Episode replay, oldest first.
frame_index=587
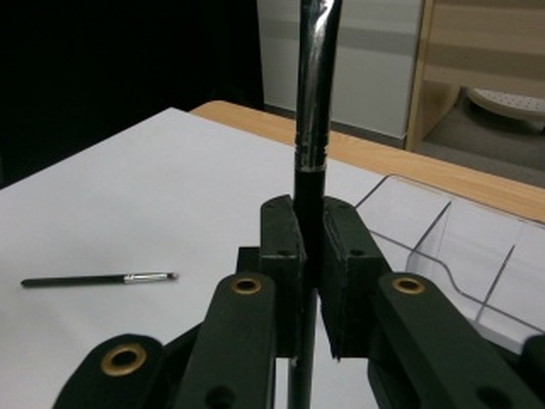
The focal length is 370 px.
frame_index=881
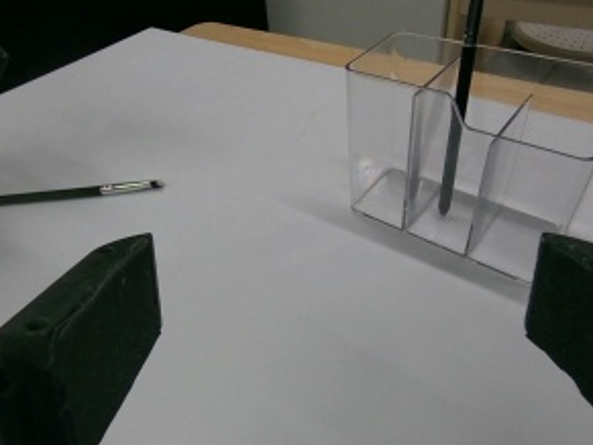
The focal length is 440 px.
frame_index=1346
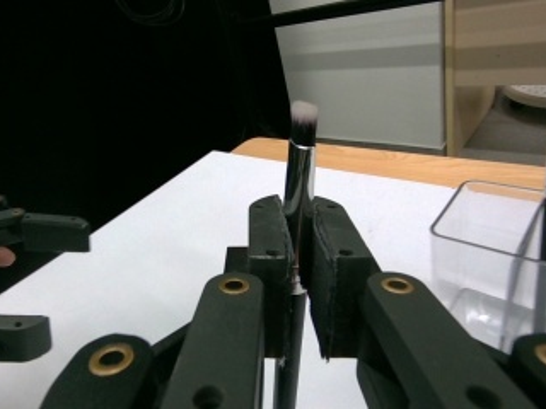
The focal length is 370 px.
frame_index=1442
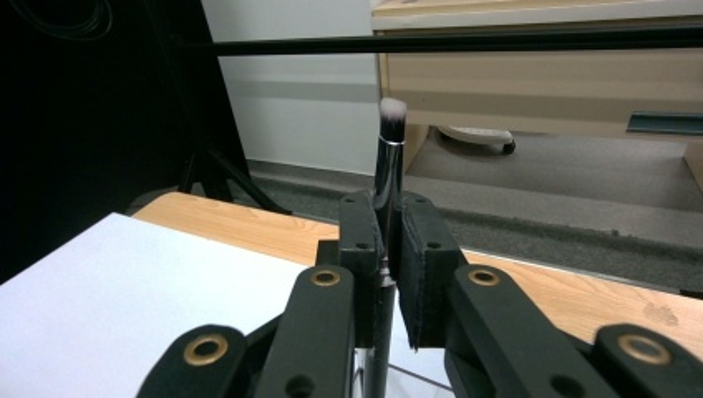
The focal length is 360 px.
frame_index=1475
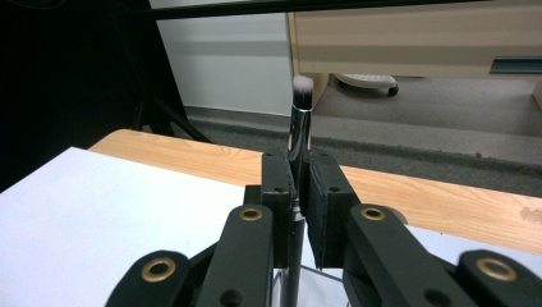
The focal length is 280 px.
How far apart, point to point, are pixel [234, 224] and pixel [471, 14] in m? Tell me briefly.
The distance is about 1.277 m.

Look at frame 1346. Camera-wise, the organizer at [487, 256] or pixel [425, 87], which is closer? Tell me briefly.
the organizer at [487, 256]

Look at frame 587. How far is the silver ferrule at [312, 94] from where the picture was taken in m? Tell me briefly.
About 0.083 m from the camera.

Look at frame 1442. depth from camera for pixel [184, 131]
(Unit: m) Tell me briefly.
Close to 1.476 m.

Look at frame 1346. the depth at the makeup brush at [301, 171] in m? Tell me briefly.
Close to 0.092 m.

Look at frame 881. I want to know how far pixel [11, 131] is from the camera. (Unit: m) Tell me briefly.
I'd estimate 0.440 m.

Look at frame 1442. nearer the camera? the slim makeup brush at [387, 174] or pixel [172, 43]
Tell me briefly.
Looks like the slim makeup brush at [387, 174].

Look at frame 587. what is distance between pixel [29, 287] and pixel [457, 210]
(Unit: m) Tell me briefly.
0.362 m

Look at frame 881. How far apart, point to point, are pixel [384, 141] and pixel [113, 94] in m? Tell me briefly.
Around 0.351 m, point to point.

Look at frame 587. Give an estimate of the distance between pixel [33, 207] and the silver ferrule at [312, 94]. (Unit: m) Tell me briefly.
I get 0.462 m.

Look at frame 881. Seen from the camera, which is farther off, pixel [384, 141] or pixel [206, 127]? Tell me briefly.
Pixel [206, 127], by depth.

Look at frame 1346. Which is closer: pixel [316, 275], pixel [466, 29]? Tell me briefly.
It looks like pixel [316, 275] is nearer.

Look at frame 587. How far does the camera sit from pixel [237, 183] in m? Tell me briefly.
Close to 0.442 m.

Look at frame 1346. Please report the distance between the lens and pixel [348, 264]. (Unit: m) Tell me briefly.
Roughly 0.078 m.

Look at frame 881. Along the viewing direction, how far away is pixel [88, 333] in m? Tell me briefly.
I'd say 0.068 m.

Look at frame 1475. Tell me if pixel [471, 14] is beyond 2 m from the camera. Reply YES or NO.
NO

